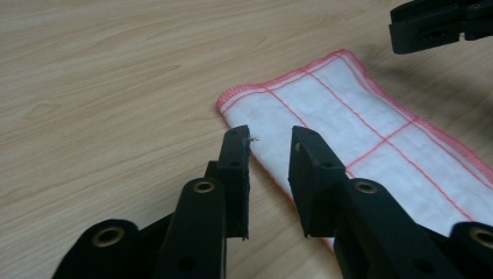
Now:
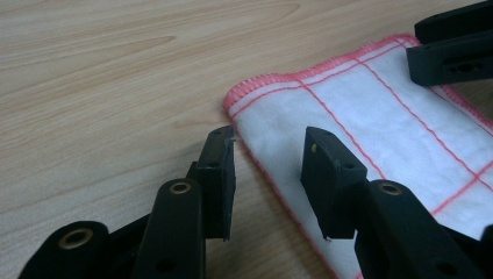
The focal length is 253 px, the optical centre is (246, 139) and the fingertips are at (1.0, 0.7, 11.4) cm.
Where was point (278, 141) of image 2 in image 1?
[253, 125]
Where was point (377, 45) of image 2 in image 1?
[321, 60]
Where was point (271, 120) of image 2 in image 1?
[247, 112]
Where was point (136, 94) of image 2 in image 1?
[158, 103]
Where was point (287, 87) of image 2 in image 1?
[257, 92]
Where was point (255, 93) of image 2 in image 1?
[236, 97]
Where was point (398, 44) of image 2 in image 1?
[336, 57]
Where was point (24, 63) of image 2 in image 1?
[83, 89]
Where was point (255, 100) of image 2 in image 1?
[236, 101]
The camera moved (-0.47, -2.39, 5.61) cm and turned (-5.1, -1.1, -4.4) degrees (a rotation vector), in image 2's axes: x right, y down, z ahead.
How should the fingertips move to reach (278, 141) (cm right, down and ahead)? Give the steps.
Same point in image 1: (253, 125)
Lens distortion: small
With the camera's turn undone = (253, 125) rotated by (5.1, 1.1, 4.4) degrees = (260, 103)
Parallax in y = 103 - 141 = -38 px
Pixels from centre = 103 - 139 = -36 px
Depth = (focal length × move down - pixels from centre × move ahead) / parallax = (253 × (-2.39) - (-36) × 5.61) / (-38) = (-604.67 - (-201.96)) / (-38) = -402.71 / (-38) = 10.6 cm
Right of the camera = (x - centre x) × depth / focal length = (278 - 246) × 10.6 / 253 = 1.3 cm
Down from the camera = (y - centre y) × depth / focal length = (141 - 139) × 10.6 / 253 = 0.1 cm
Offset = (right, down, depth) - fingertips = (1.3, 0.1, 10.6) - (1.0, 0.7, 11.4) = (0.3, -0.6, -0.8) cm
Between the fingers? yes
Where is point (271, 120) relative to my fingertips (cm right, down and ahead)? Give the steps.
Same point in image 1: (247, 112)
Lens distortion: small
With the camera's turn undone = (247, 112) rotated by (5.1, 1.1, 4.4) degrees = (255, 89)
Parallax in y = 89 - 120 = -31 px
Pixels from centre = 89 - 139 = -50 px
Depth = (focal length × move down - pixels from centre × move ahead) / parallax = (253 × (-2.39) - (-50) × 5.61) / (-31) = (-604.67 - (-280.5)) / (-31) = -324.17 / (-31) = 10.5 cm
Right of the camera = (x - centre x) × depth / focal length = (271 - 246) × 10.5 / 253 = 1.0 cm
Down from the camera = (y - centre y) × depth / focal length = (120 - 139) × 10.5 / 253 = -0.8 cm
Offset = (right, down, depth) - fingertips = (1.0, -0.8, 10.5) - (1.0, 0.7, 11.4) = (0.0, -1.5, -0.9) cm
Between the fingers? maybe
